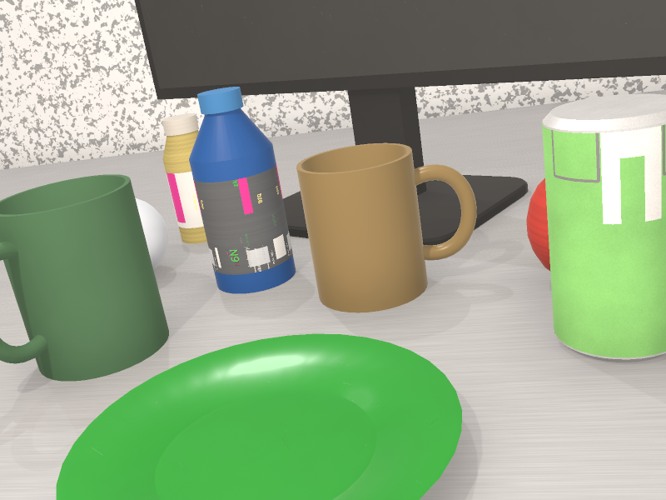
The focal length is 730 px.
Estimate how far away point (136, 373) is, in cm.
43.0
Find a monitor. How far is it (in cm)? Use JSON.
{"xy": [397, 61], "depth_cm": 59.2}
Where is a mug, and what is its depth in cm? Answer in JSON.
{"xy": [374, 224], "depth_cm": 44.1}
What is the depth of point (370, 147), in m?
0.495
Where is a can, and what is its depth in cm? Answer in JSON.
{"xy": [608, 225], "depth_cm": 33.4}
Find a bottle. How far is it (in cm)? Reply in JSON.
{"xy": [240, 197], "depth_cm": 49.8}
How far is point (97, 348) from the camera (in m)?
0.428
